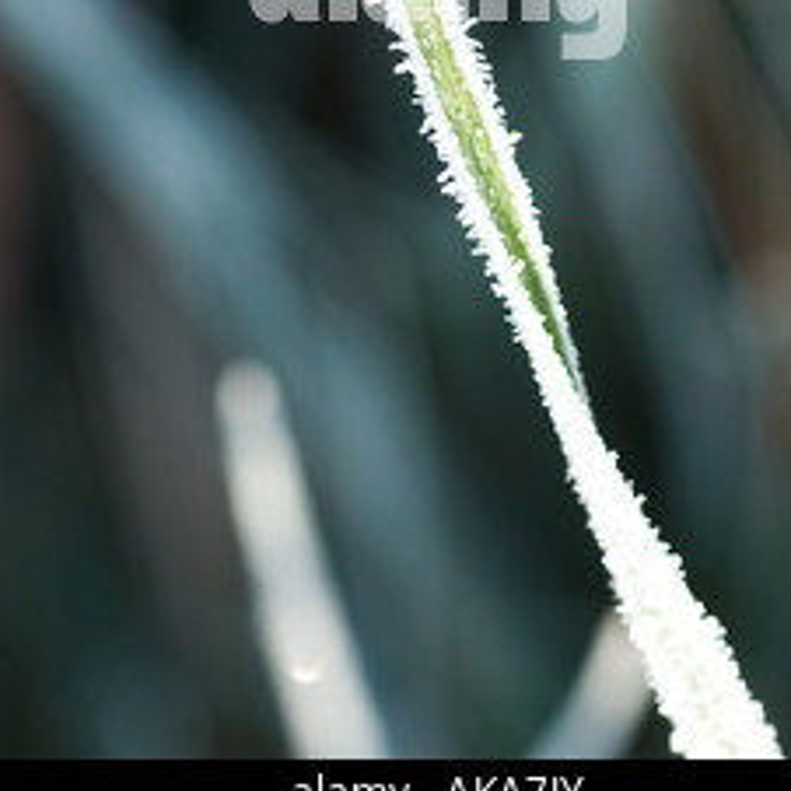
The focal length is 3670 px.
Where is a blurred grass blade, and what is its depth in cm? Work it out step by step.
Pixel: (292, 579)
Edge pixels: (236, 365), (341, 757)
Size in the image = √((341 − 236)² + (757 − 365)²) = 406 px
True size ≈ 2.7 cm
Distance = focal length × true size ÷ size in the image = 3670 × 2.7 ÷ 406 = 24.4 cm
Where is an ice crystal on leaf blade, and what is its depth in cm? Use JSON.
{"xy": [467, 110], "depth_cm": 17.0}
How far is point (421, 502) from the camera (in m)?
0.29
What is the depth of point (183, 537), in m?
0.30
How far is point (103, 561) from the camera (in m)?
0.30
